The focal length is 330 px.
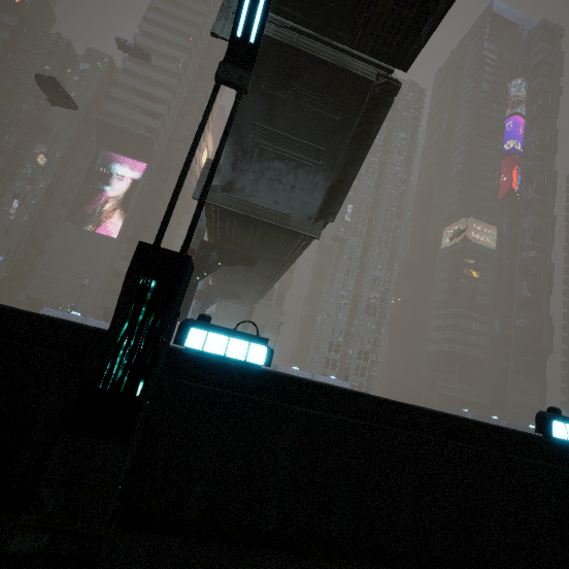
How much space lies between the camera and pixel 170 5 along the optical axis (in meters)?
62.2

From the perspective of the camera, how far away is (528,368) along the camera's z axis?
65983 millimetres

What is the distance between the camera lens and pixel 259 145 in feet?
40.2

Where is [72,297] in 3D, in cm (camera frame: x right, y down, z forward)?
(-3246, 191, 5271)

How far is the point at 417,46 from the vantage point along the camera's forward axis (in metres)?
8.08

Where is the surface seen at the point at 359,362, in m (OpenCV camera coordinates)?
(14.34, 14.76, 62.47)

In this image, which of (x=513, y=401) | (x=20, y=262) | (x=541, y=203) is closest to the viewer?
(x=20, y=262)

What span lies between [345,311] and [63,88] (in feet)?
169

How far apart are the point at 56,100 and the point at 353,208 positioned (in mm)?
52980

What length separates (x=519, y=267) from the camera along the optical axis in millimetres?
71019

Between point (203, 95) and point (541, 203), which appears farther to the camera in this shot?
point (541, 203)

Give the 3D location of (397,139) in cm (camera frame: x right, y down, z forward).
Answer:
(2612, -3345, 7399)

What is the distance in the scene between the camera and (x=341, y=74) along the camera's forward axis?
10310mm

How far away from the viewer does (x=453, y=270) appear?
249ft

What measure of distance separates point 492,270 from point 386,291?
27465mm

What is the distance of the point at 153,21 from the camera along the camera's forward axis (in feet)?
200

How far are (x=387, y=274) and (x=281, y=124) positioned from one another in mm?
61229

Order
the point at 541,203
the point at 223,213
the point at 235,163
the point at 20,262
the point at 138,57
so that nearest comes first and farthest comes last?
the point at 235,163, the point at 223,213, the point at 138,57, the point at 20,262, the point at 541,203

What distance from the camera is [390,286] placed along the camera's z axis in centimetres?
6846

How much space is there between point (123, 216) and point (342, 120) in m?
74.6

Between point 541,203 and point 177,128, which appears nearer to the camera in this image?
point 177,128

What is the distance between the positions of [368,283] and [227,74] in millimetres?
64310
